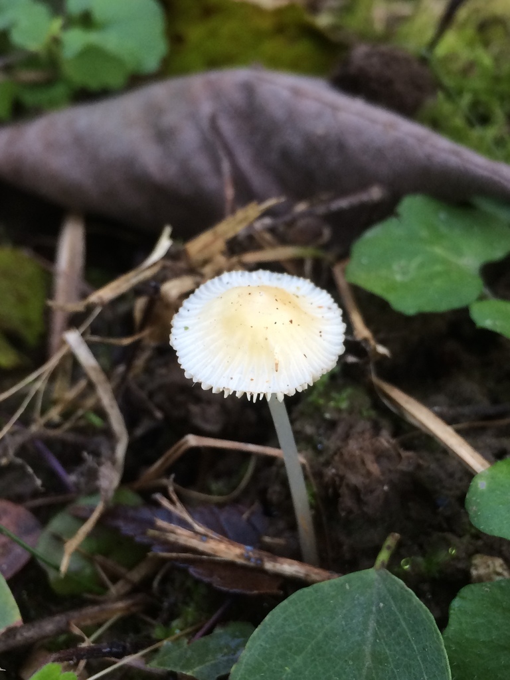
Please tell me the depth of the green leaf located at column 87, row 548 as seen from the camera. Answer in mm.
Around 144 mm
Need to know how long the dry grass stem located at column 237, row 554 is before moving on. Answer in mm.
Around 31 mm
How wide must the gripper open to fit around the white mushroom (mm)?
Around 25 mm
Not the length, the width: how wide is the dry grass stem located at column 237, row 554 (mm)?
Around 3 mm
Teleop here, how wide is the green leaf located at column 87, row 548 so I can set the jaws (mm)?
Around 20 mm
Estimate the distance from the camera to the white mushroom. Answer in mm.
Around 127 mm
